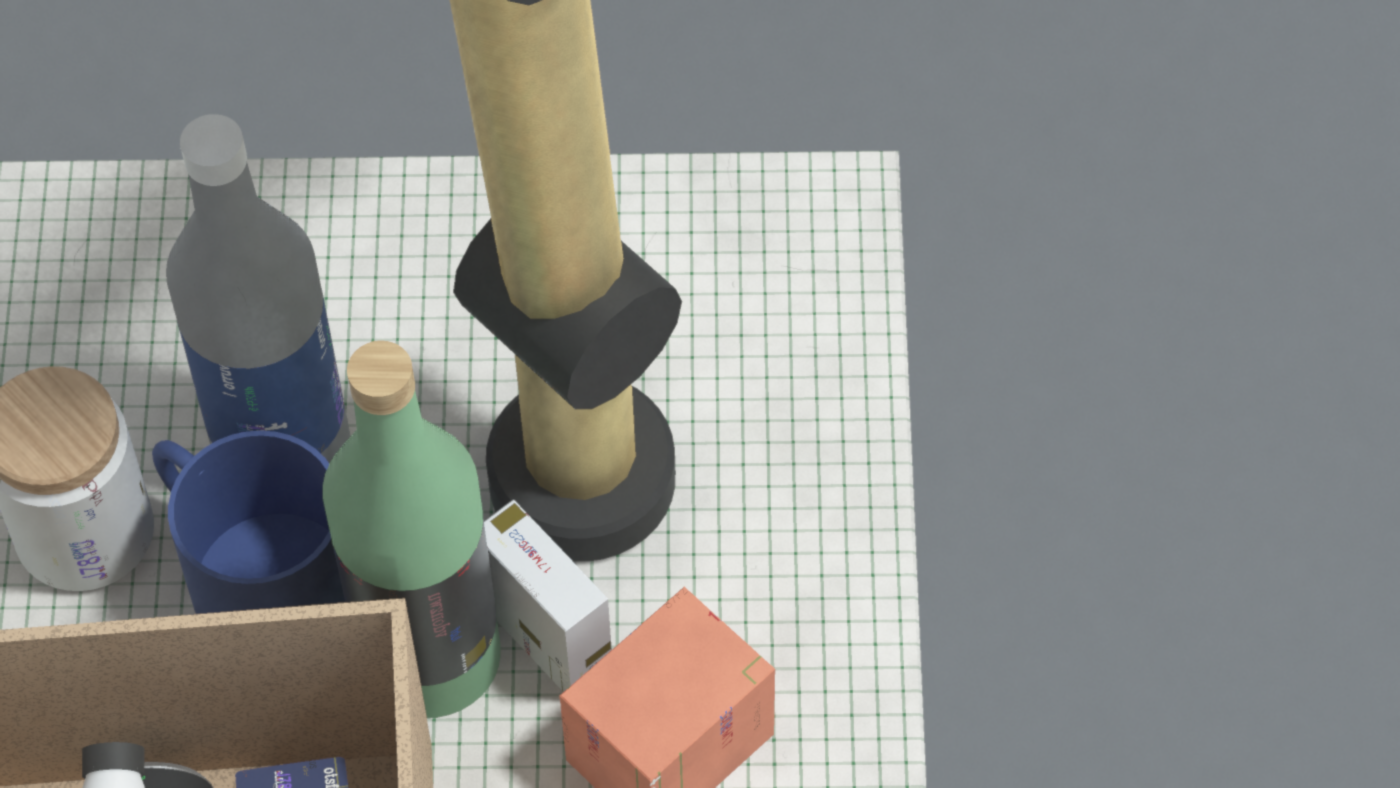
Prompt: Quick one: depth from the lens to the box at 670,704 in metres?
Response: about 1.77 m

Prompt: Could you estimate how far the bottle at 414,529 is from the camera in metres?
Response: about 1.69 m

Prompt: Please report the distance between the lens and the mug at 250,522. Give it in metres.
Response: about 1.91 m

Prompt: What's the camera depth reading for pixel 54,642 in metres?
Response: about 1.70 m

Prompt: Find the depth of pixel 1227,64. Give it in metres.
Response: about 3.17 m

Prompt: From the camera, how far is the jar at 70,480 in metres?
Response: about 1.79 m

